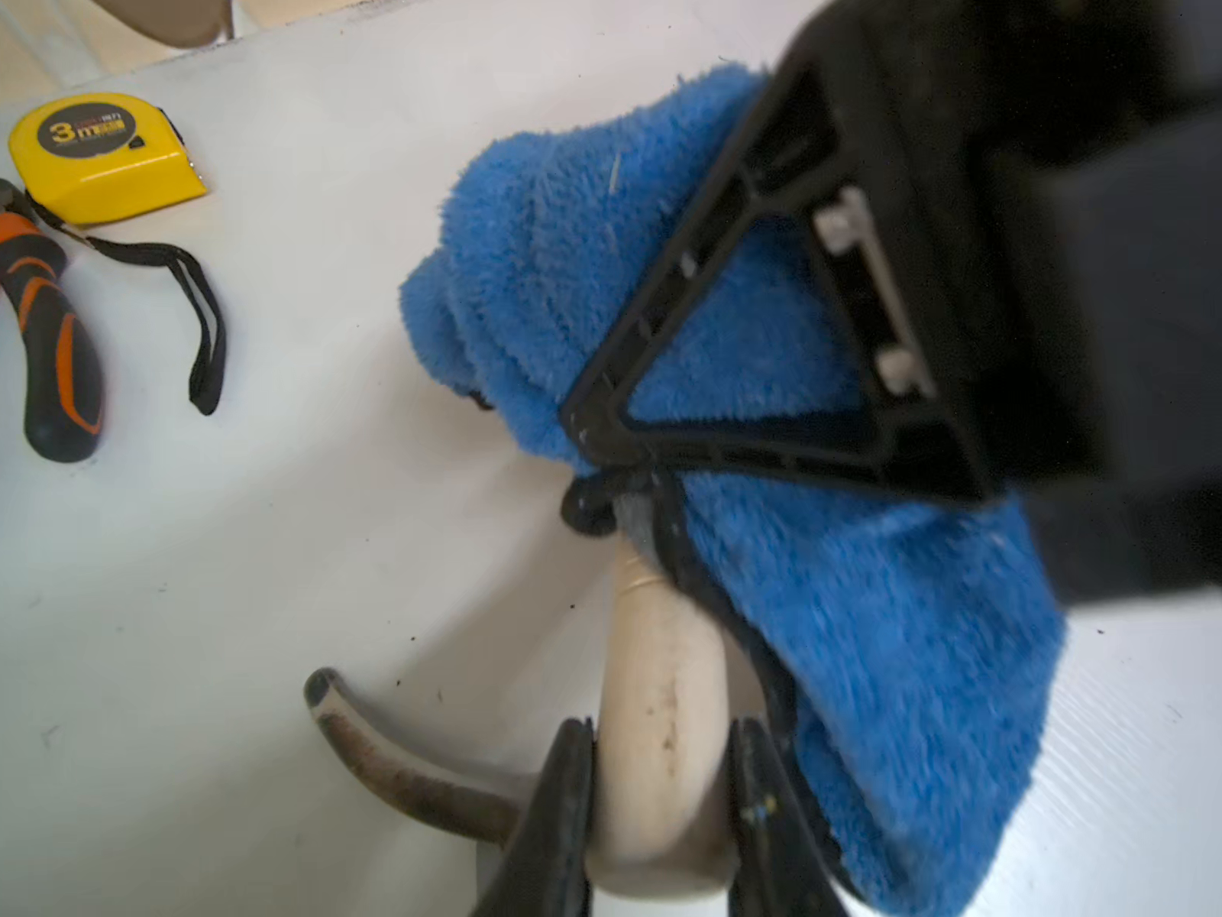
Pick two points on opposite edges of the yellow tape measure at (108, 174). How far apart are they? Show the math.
Real span ≈ 5.6 cm
Opposite edges: (85, 94), (122, 218)
Apparent span = √((122 - 85)² + (218 - 94)²) = 129 px
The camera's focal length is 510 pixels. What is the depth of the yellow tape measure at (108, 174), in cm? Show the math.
Depth = focal length · real span / apparent span = 510 · 5.6 / 129 = 22.1 cm
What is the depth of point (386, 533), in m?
0.18
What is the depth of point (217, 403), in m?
0.20
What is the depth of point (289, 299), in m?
0.23
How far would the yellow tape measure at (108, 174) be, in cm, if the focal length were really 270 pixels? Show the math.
Depth = focal length · real span / apparent span = 270 · 5.6 / 129 = 11.7 cm
